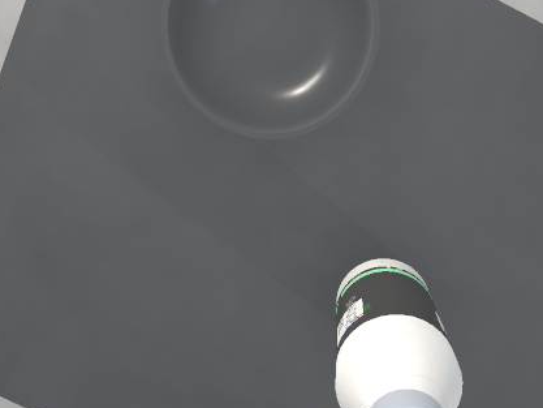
How do the point at (124, 58) and the bottle near (397, 359) compare, which is closer to the camera? Answer in JSON.
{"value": "bottle near (397, 359)"}
Work out whether the point at (246, 132) or the point at (21, 330) is the more distant one. Answer in JSON.
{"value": "point at (21, 330)"}
How far off is the point at (244, 387) from whoever took this picture (meters)? Answer in JSON.
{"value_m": 0.380}
Checking: how far is the point at (266, 299) from my camera right now (meters)? Answer in JSON.
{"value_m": 0.367}
What's the distance to the point at (14, 84) from the camera position (meters)? Answer in JSON.
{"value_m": 0.358}
Straight-line distance, the point at (124, 58) to the point at (21, 330) (meters)? Answer in JSON.
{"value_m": 0.173}
What is the true 3D distance from the point at (107, 116) to the bottle near (397, 359) (meters)? Answer in JSON.
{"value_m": 0.207}
